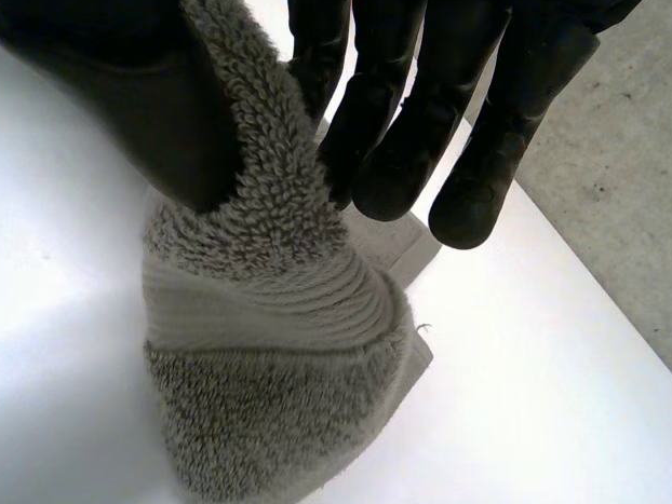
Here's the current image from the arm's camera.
The spot at pixel (x=559, y=266) is how far from the camera?
[A] 556mm
[B] 150mm
[C] 289mm
[D] 78mm
Answer: [A]
Estimate, in the real 3D scene, the distance from the spot at pixel (x=495, y=259) to the spot at pixel (x=559, y=266).
[A] 270mm
[B] 128mm
Answer: [B]
Please report the distance between the lens and the spot at pixel (x=599, y=174).
[A] 565mm
[B] 279mm
Answer: [A]
Okay, the spot at pixel (x=524, y=418) versus the spot at pixel (x=495, y=259): which one's closer to the camera?
[A] the spot at pixel (x=495, y=259)
[B] the spot at pixel (x=524, y=418)
Answer: [B]
From the camera's point of view, is the spot at pixel (x=480, y=308) or the spot at pixel (x=659, y=109) farther away?
[A] the spot at pixel (x=659, y=109)
[B] the spot at pixel (x=480, y=308)
Answer: [A]
The spot at pixel (x=487, y=443) is less than 200mm from camera, true?
[A] No
[B] Yes
Answer: [A]
Any idea how far the spot at pixel (x=659, y=109) is from the spot at pixel (x=480, y=308)?
[A] 583mm
[B] 346mm
Answer: [B]
Now find how far the spot at pixel (x=599, y=174) is from the spot at pixel (x=524, y=418).
[A] 712mm
[B] 363mm
[C] 1396mm
Answer: [B]
